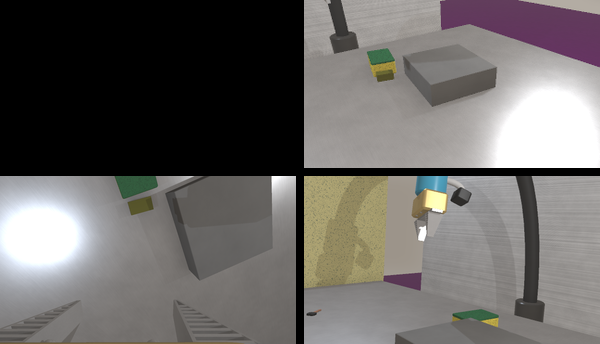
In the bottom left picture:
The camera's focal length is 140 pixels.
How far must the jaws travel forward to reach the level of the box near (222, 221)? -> Looks like 17.2 centimetres.
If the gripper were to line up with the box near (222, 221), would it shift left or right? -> My answer: right.
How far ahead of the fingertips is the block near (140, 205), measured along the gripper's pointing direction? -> 17.9 centimetres forward.
